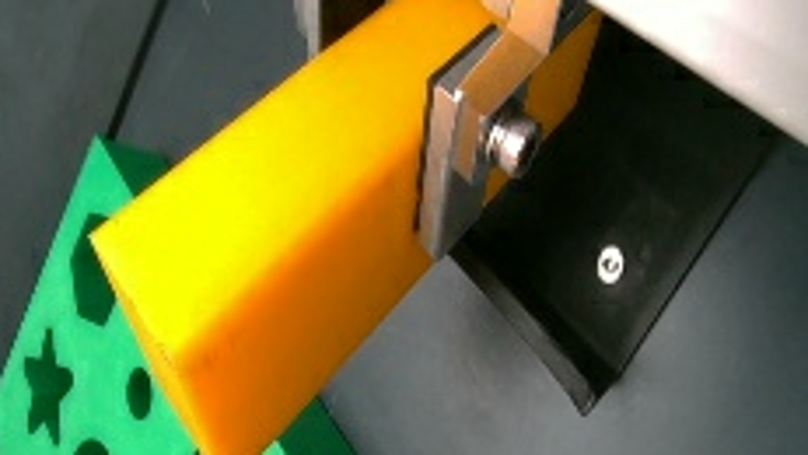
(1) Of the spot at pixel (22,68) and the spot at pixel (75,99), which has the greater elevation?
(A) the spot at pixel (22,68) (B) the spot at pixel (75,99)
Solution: (A)
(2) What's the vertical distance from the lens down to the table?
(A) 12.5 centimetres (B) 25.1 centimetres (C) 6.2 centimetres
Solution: (B)
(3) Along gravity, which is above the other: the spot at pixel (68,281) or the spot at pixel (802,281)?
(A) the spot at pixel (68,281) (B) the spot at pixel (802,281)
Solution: (A)
